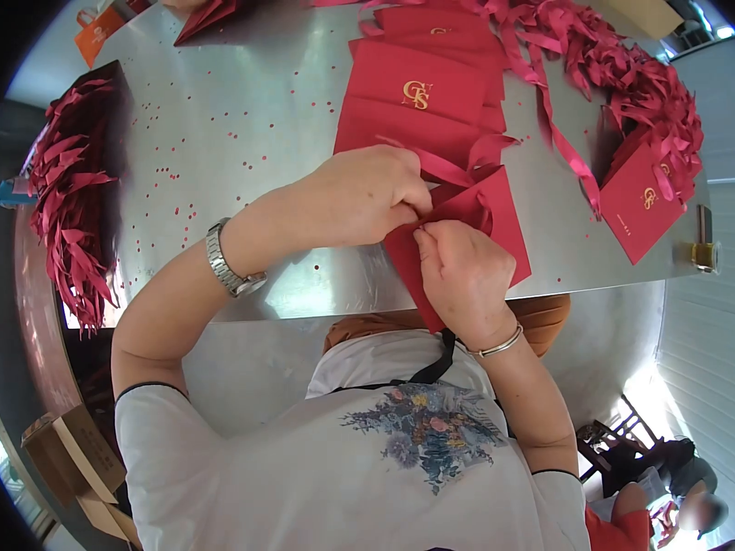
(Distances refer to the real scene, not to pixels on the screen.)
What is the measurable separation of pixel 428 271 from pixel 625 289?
4.546 feet

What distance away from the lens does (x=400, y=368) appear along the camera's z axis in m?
0.35

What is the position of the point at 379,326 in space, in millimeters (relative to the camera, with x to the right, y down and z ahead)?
(19, 81, 444)

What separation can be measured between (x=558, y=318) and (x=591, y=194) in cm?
30.9

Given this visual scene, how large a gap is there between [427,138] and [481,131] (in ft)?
0.20

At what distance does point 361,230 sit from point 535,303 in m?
0.43

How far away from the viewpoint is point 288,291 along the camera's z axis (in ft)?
1.00

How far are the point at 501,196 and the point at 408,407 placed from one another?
23.3 cm

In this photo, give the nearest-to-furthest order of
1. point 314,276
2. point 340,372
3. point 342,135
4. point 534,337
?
point 342,135 < point 314,276 < point 340,372 < point 534,337

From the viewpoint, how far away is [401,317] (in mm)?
441

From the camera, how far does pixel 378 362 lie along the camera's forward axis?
36.3 cm

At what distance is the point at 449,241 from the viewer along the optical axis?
210 mm

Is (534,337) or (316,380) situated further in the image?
(534,337)

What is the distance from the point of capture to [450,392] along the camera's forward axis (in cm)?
30.7

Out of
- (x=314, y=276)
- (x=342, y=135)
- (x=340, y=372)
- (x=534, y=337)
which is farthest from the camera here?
(x=534, y=337)

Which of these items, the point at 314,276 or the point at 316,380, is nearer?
the point at 314,276

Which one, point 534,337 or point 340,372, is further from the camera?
point 534,337

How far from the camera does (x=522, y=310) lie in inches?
18.17

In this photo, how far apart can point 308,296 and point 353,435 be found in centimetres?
15.3

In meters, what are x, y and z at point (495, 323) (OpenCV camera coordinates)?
(0.113, 0.042, 0.229)

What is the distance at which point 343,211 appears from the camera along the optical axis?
0.18 m

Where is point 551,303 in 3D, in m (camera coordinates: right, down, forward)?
(0.370, 0.054, 0.479)

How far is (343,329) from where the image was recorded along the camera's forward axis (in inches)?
18.06
